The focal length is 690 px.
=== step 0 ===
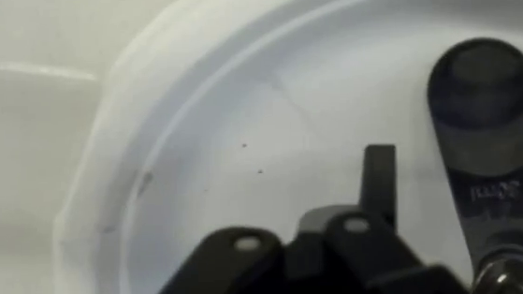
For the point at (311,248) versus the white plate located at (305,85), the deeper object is the white plate located at (305,85).
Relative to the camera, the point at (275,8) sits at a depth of 0.15 m.
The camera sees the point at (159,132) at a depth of 0.18 m.
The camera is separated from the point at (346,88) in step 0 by 0.18 m.
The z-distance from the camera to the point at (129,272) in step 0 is 0.20 m.
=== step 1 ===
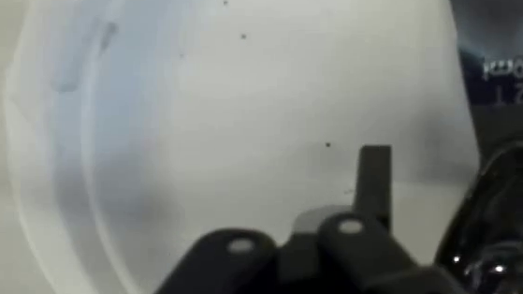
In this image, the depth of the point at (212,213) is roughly 0.20 m.
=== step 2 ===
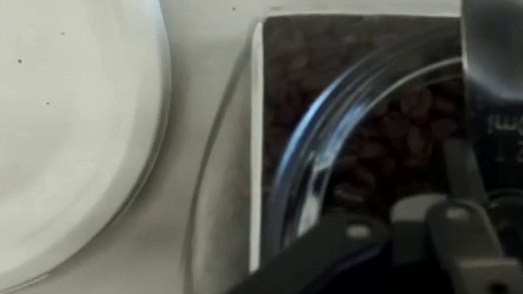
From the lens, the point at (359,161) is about 0.19 m away.
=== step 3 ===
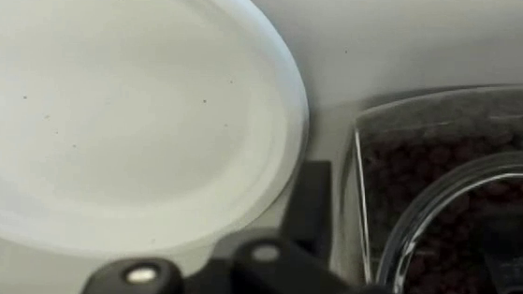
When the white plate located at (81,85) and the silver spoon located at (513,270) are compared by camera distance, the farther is the white plate.
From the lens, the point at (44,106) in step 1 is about 0.17 m away.
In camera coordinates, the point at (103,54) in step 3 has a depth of 0.37 m.
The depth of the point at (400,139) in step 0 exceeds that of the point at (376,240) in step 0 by 0.06 m.
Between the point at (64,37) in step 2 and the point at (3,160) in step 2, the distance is 0.06 m.
